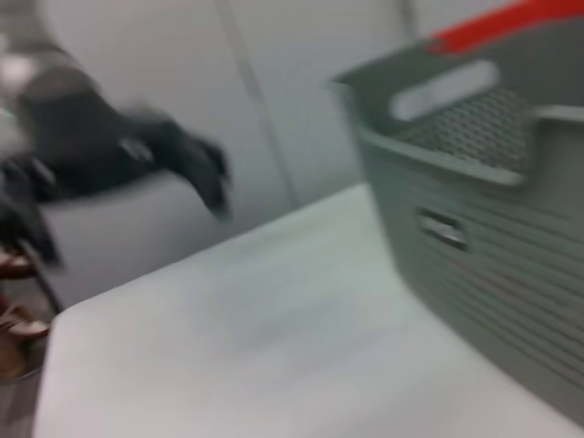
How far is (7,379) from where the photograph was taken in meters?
2.193

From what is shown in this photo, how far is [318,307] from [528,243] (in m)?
0.273

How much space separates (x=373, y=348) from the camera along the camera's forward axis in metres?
0.451

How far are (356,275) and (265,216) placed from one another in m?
0.321

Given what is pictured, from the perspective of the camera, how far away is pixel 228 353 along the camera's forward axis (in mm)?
510

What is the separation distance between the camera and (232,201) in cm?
84.3

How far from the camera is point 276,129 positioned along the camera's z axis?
82.1cm

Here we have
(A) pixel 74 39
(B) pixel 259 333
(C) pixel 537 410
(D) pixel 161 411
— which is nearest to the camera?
(C) pixel 537 410

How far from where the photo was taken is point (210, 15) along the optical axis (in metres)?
0.755

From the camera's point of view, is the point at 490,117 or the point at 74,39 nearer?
the point at 490,117

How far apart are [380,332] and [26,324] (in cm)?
214.2

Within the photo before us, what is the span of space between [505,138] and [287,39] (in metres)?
0.360

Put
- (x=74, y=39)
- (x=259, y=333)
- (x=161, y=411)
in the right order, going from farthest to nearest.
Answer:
(x=74, y=39) > (x=259, y=333) > (x=161, y=411)

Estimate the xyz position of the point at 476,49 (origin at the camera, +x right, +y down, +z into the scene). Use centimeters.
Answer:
(16.9, -16.2, 52.7)

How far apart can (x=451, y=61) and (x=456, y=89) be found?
261mm

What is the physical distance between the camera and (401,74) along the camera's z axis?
0.512 m

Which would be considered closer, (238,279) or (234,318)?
(234,318)

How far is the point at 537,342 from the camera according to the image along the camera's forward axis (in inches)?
12.68

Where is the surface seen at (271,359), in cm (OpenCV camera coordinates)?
(-2.3, 12.0, 48.1)

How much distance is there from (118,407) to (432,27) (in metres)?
0.612

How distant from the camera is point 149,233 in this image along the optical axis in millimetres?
837

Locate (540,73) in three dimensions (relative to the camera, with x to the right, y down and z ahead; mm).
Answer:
(237, -144, 544)

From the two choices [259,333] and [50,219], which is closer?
[259,333]
